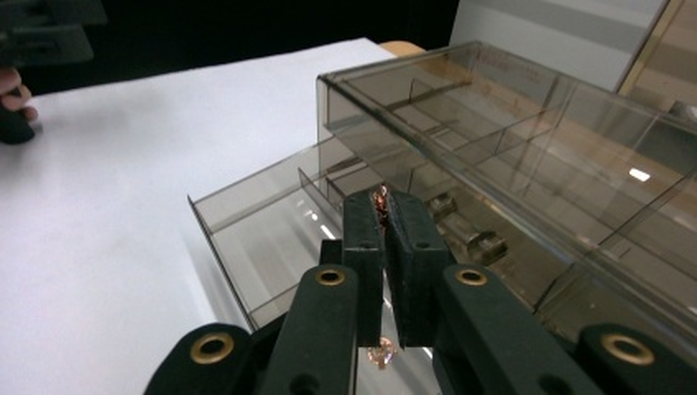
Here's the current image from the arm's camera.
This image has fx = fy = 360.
Judging by eye, the drawer at column 272, row 239 is 24.4 cm from the camera.
From the viewpoint of this photo, pixel column 132, row 116 is 36.3 cm away.
In camera coordinates, pixel column 216, row 148 has a depth of 32.3 cm.
The range from the camera to pixel column 661, row 84 is 105.0 cm.
